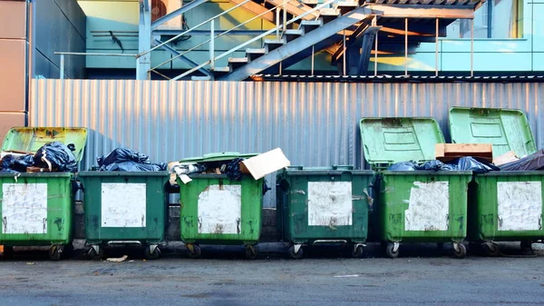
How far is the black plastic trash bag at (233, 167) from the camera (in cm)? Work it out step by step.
Endpoints: (236, 158), (236, 180)
True span ≈ 29.7 cm
Apparent span = 180 − 158 = 22 px
Focal length ≈ 650 px
Distance = focal length × true span / apparent span = 650 × 29.7 / 22 = 877.5 cm
